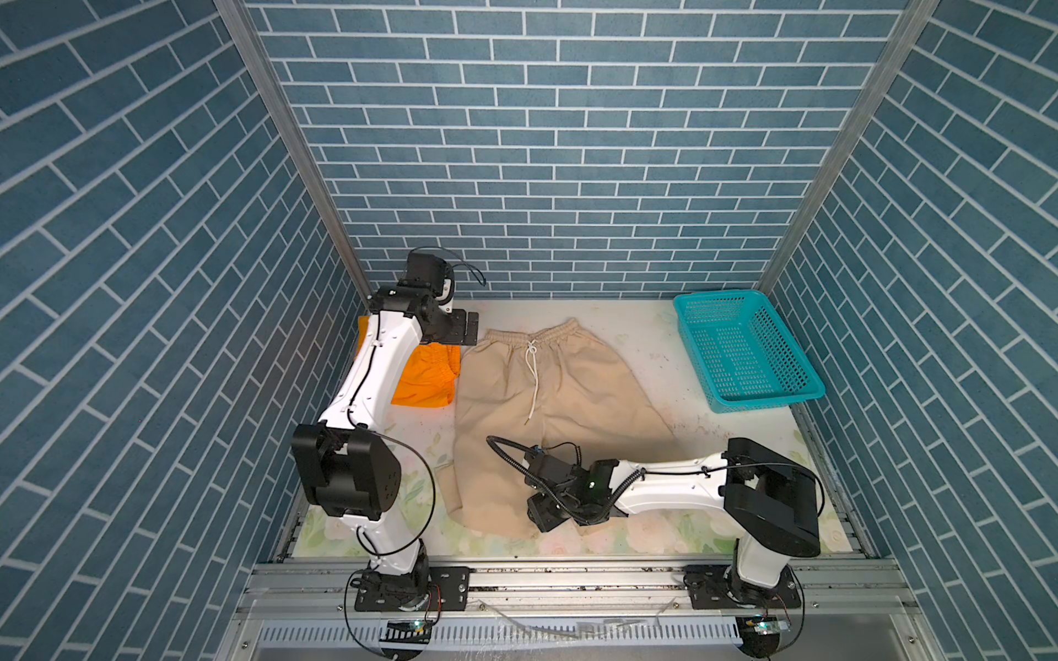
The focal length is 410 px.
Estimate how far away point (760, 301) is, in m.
1.12
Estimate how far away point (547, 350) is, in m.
1.10
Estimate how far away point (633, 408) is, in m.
1.00
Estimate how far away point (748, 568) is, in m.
0.61
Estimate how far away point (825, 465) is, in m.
0.96
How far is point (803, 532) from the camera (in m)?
0.45
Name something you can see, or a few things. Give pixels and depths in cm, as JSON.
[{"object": "aluminium base rail", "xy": [873, 588], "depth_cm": 76.6}, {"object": "white vented cable duct", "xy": [477, 634], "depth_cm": 71.0}, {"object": "teal plastic basket", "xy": [743, 360], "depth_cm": 110.7}]
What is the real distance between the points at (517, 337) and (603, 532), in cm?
52.9
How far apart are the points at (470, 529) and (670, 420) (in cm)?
51.7
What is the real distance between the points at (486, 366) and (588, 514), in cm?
53.7
